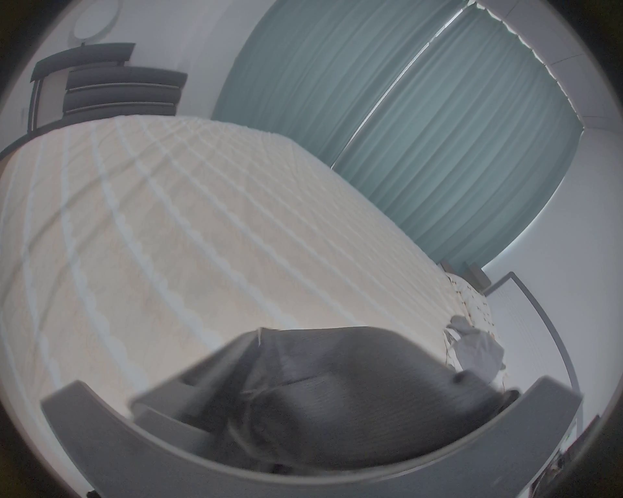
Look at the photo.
**Question:** Guess how far pixel (293, 144) is from the lens. Give it in metres.
**Answer:** About 1.022 meters.

**Question:** depth from camera for pixel (333, 269)
Give it in metres.
**Answer:** About 0.329 meters from the camera.

**Question:** which of pixel (232, 187) and pixel (263, 247) does the camera see from farther away
**Answer:** Farther: pixel (232, 187)

**Question:** Compute the depth of pixel (189, 206) in camera coordinates. Give it in metres.
**Answer:** Approximately 0.228 meters.

